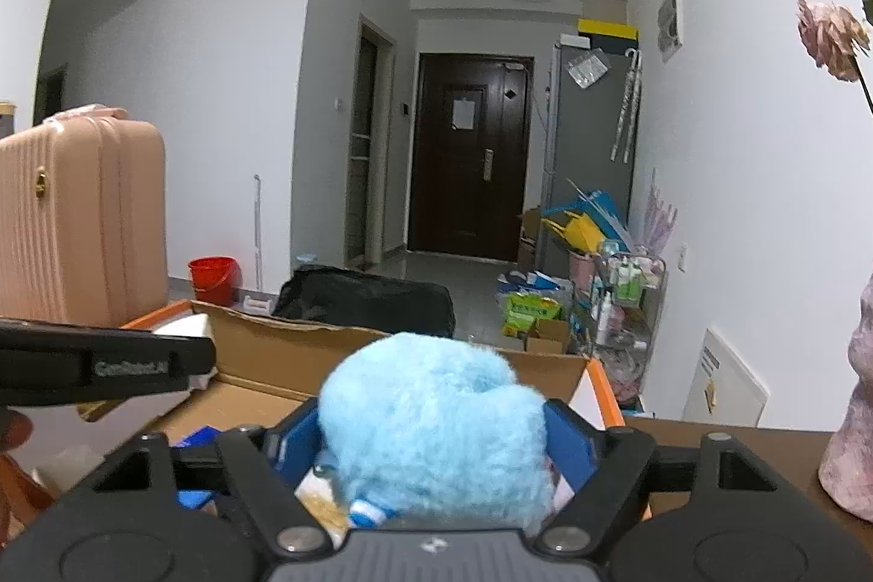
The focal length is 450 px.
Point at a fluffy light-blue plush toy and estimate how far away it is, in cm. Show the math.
Pixel: (428, 408)
Opposite edges: (319, 418), (546, 437)
Span in pixels = √((546 − 319)² + (437 − 418)²) = 228 px
True span ≈ 6.5 cm
Distance from the camera = focal length × true span ÷ span in pixels = 450 × 6.5 ÷ 228 = 12.8 cm
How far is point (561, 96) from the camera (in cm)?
247.4
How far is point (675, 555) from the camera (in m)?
0.05
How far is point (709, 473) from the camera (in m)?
0.07
